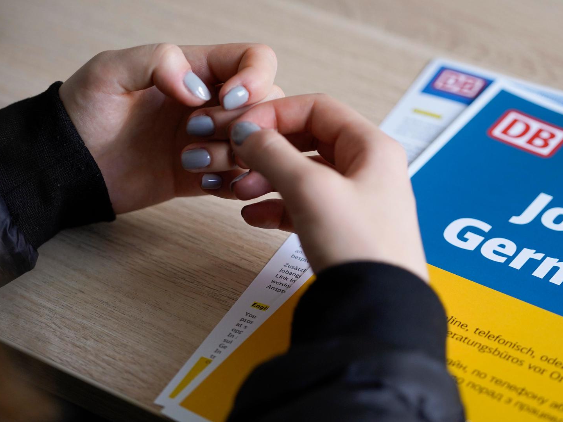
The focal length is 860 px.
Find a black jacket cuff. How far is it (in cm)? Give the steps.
Pixel: (372, 308)
Endpoints: (300, 301), (445, 317)
Size in the image = sqrt((445 - 300)^2 + (317 - 301)^2) = 146 px
Physical size: about 8.0 cm
Distance from the camera = focal length * physical size / size in the image = 860 * 8.0 / 146 = 47.1 cm
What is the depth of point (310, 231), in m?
0.490
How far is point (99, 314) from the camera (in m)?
0.565
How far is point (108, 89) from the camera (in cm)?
60.8
